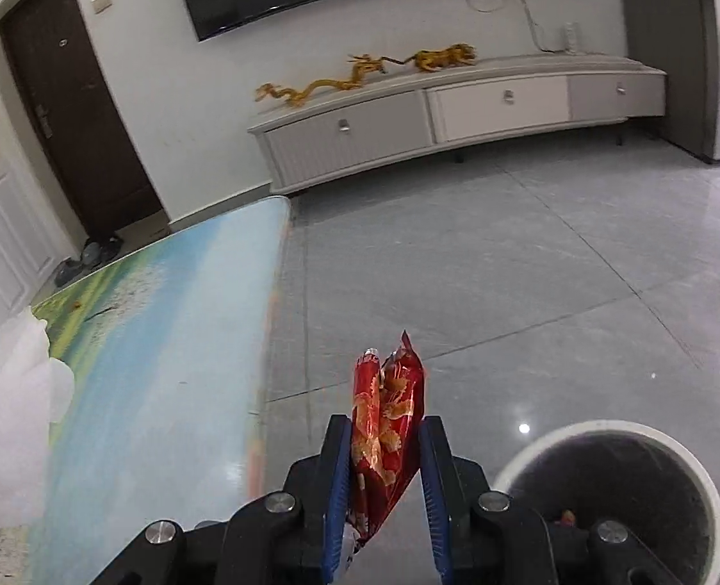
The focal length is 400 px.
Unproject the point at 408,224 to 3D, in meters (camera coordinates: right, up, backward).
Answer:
(0.154, 0.220, -1.256)

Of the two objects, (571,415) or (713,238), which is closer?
(571,415)

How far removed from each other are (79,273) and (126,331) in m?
2.350

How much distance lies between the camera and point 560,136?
62.63 inches

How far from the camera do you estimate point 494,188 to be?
1.315 m

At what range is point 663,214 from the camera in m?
0.974

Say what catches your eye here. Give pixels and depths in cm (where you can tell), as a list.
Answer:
- red snack wrapper [391, 406]: 11.6 cm
- sheet [12, 413]
- low white cabinet [455, 118]: 135.3 cm

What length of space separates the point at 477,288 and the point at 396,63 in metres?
1.014

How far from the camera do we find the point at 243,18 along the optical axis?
3.964 ft

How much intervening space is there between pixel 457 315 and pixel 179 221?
4.858 ft

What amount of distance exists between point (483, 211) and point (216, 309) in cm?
107.2

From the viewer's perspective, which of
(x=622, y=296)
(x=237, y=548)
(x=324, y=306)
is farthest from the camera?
(x=324, y=306)

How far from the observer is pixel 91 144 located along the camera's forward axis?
196.1cm

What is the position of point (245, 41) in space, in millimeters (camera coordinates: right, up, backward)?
(-472, 1023, -1313)

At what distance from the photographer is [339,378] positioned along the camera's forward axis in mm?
825

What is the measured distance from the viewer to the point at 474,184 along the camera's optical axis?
54.03 inches

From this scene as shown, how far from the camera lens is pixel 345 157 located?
1400 millimetres

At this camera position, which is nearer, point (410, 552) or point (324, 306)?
point (410, 552)
